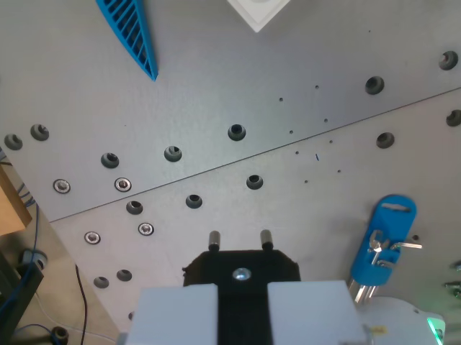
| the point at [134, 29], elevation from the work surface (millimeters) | 28 |
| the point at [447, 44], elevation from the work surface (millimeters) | 0 |
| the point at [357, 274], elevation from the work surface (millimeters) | 15 |
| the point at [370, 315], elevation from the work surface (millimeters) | 23 |
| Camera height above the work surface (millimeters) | 418 |
